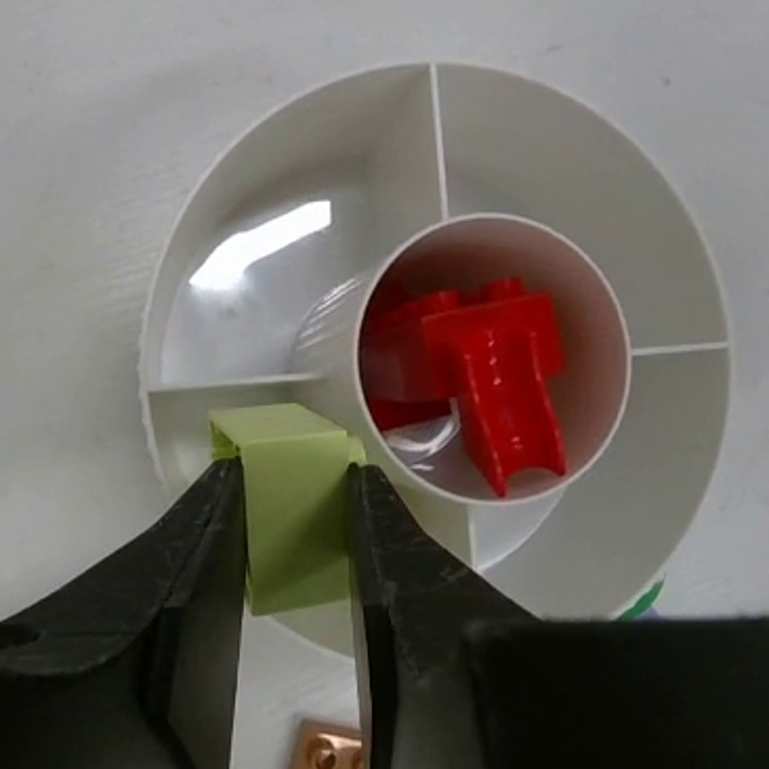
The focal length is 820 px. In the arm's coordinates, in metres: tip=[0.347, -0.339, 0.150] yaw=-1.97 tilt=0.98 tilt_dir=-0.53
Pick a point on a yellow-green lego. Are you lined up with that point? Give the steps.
Yellow-green lego: pixel (291, 517)
Spot straight below the gripper: (295, 481)
Gap right in the picture ≈ -0.002 m
Gap up in the picture ≈ -0.006 m
Picture right, in the arm's axes = (cos(yaw), sin(yaw)) = (cos(-1.97), sin(-1.97)) = (-0.389, -0.921)
Picture up, in the arm's axes = (-sin(yaw), cos(yaw)) = (0.921, -0.389)
Move = gap right * picture right + gap up * picture up = -0.002 * (-0.389, -0.921) + (-0.006) * (0.921, -0.389) = (-0.005, 0.004) m
Goal = tip + move = (0.347, -0.339) + (-0.005, 0.004) = (0.342, -0.335) m
Distance to move = sqrt((-0.005)^2 + 0.004^2) = 0.006 m
Lined up (within 0.02 m)? 0.006 < 0.02, so yes
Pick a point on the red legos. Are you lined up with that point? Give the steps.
Red legos: pixel (490, 381)
Spot straight below the gripper: (295, 481)
Gap right in the picture ≈ 0.044 m
Gap up in the picture ≈ 0.020 m
Picture right, in the arm's axes = (cos(yaw), sin(yaw)) = (cos(-1.97), sin(-1.97)) = (-0.389, -0.921)
Picture up, in the arm's axes = (-sin(yaw), cos(yaw)) = (0.921, -0.389)
Move = gap right * picture right + gap up * picture up = 0.044 * (-0.389, -0.921) + 0.020 * (0.921, -0.389) = (0.001, -0.048) m
Goal = tip + move = (0.347, -0.339) + (0.001, -0.048) = (0.348, -0.387) m
Distance to move = sqrt(0.001^2 + (-0.048)^2) = 0.048 m
Lined up (within 0.02 m)? 0.048 >= 0.02, so no
